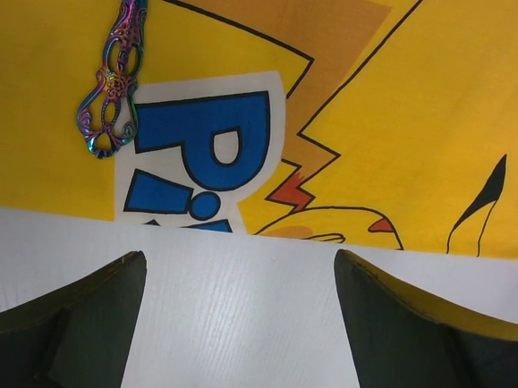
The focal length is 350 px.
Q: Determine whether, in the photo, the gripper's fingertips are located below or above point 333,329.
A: Above.
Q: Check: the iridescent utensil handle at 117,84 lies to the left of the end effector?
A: Yes.
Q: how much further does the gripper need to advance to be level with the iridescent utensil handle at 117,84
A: ~0.054 metres.
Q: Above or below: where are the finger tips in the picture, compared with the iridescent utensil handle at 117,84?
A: Below.
